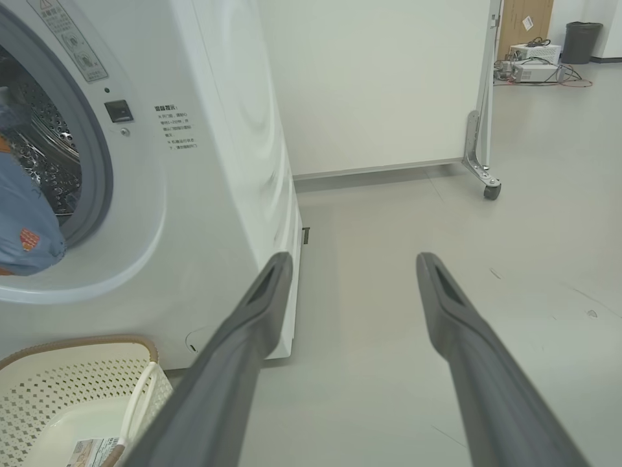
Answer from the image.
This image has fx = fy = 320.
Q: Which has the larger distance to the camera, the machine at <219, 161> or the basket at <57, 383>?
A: the basket
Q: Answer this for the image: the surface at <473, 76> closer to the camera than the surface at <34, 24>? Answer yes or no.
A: no
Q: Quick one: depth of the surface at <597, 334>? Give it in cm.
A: 53.9 cm
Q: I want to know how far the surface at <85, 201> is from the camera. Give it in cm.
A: 40.2 cm
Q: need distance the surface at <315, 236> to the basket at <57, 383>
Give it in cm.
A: 61.6 cm
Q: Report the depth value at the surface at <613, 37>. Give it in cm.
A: 186.6 cm
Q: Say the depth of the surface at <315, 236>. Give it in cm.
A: 91.3 cm
